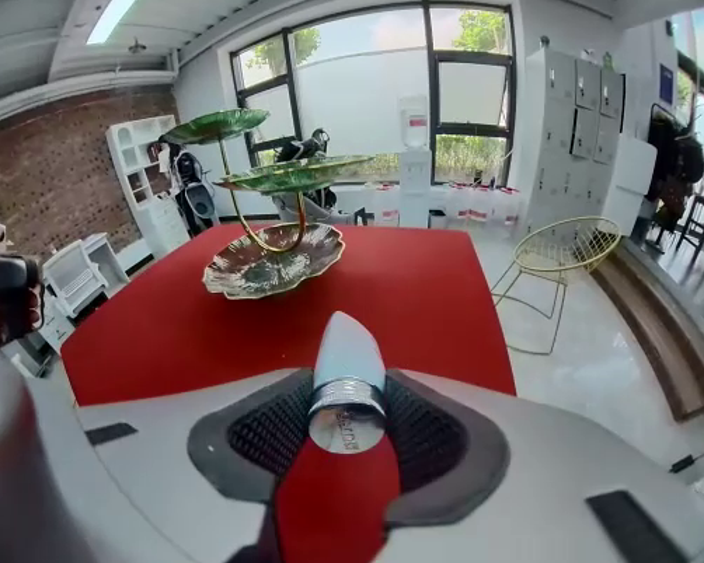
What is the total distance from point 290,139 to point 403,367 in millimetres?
3287

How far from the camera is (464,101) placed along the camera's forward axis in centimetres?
174.7

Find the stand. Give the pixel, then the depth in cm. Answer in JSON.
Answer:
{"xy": [279, 174], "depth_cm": 18.4}

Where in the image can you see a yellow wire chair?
(564,254)

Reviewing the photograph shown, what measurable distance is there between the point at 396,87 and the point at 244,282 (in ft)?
9.255

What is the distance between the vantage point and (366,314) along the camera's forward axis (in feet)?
0.948

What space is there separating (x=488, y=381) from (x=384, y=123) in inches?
112.61

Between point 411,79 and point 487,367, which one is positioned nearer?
point 487,367

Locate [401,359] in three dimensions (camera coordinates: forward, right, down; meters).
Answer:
(0.228, 0.055, 0.087)

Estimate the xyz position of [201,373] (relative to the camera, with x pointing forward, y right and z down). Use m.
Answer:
(0.226, -0.189, 0.119)

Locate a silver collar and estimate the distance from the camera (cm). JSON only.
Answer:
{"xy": [345, 381], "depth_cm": 9.2}

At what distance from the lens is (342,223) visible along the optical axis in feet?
3.460

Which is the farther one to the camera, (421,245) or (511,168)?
(511,168)

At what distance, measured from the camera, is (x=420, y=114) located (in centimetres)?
154.7

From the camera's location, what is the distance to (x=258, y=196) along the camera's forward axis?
294.8 cm

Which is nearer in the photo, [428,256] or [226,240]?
[428,256]

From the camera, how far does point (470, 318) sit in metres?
0.260

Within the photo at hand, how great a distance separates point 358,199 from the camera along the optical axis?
2.520 meters

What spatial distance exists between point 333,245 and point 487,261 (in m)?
1.806

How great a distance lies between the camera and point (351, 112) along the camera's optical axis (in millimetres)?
2191
